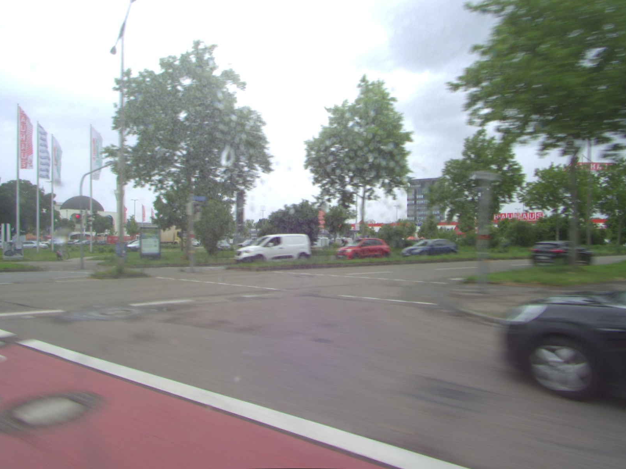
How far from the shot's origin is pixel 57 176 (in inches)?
1526

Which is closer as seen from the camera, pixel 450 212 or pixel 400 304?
pixel 400 304

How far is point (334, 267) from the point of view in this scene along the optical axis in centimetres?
2020

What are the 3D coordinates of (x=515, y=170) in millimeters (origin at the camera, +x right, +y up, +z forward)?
(19540, 5948, 38324)

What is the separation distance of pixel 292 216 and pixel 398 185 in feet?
33.9

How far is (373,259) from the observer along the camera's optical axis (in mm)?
22718

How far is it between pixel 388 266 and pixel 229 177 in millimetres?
13879

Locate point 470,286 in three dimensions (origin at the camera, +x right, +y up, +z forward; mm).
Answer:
(5367, -1704, 13392)

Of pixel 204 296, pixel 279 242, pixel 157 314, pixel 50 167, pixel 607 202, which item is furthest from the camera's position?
pixel 607 202

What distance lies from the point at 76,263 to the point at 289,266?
1569 centimetres

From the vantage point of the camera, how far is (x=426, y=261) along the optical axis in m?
23.5

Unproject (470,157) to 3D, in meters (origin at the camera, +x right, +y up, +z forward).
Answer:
(16.31, 7.65, 40.94)

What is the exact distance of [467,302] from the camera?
10007mm

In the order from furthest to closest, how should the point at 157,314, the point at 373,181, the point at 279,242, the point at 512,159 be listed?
the point at 512,159 > the point at 373,181 > the point at 279,242 > the point at 157,314

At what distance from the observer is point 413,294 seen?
457 inches

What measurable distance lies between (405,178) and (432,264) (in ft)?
42.2

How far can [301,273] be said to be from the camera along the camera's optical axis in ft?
56.0

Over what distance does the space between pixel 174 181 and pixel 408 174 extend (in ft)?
66.5

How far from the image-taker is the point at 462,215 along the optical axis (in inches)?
1544

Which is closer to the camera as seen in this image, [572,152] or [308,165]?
[572,152]

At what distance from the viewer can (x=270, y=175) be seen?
3036cm

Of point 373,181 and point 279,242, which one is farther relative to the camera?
point 373,181

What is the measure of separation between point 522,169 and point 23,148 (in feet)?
148
